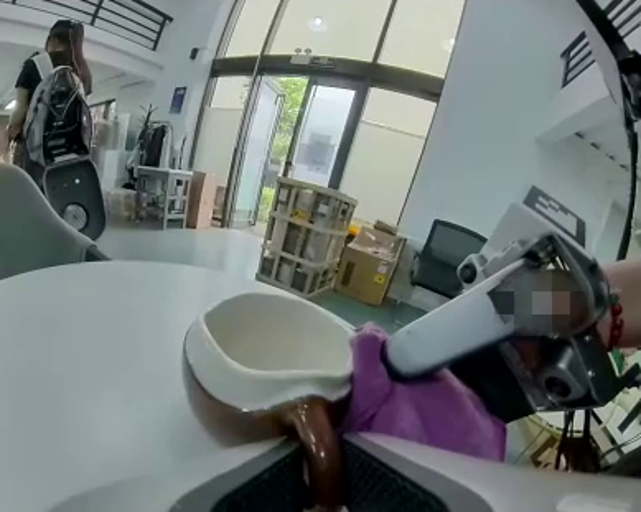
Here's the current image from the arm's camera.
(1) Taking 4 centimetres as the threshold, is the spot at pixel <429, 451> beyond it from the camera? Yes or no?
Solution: Yes.
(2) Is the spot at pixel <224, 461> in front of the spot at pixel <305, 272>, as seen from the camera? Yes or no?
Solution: Yes.
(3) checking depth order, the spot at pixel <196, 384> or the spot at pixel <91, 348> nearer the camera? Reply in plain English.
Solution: Going with the spot at pixel <196, 384>.
